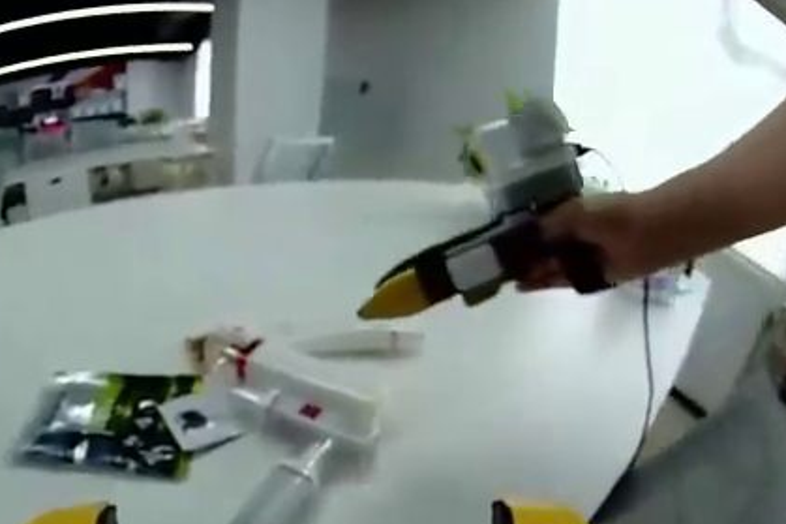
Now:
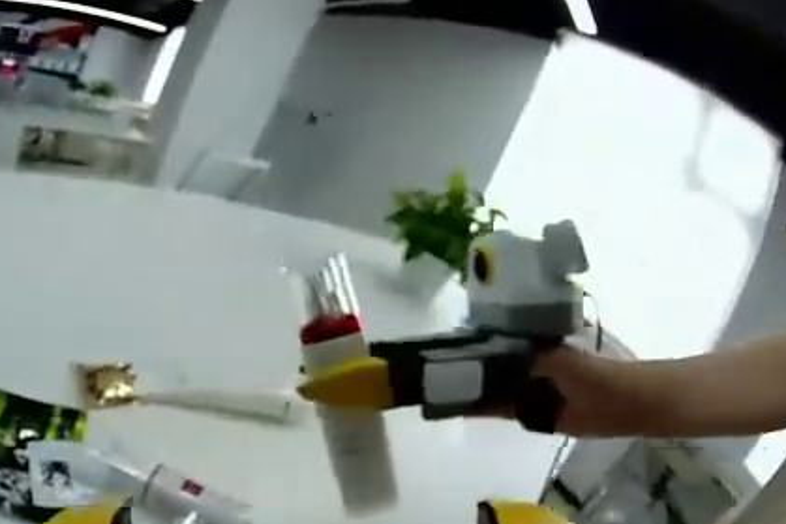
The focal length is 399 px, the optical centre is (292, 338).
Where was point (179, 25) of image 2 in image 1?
[203, 38]
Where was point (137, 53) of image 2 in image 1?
[175, 75]
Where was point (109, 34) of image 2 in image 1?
[140, 67]
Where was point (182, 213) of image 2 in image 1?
[262, 199]
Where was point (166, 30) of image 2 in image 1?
[193, 47]
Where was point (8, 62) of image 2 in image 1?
[50, 121]
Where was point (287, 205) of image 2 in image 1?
[366, 176]
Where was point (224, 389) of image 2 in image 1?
[331, 330]
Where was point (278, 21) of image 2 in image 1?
[294, 5]
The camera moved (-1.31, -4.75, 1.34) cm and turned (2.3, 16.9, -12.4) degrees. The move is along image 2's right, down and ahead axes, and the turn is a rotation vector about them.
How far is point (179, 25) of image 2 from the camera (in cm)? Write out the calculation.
In image 1: (203, 38)
Lens distortion: too large to triangulate
Depth by eye ≈ 399.0 cm
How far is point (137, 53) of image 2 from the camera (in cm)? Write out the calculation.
In image 1: (175, 75)
Lens distortion: too large to triangulate
Depth by eye ≈ 415.5 cm
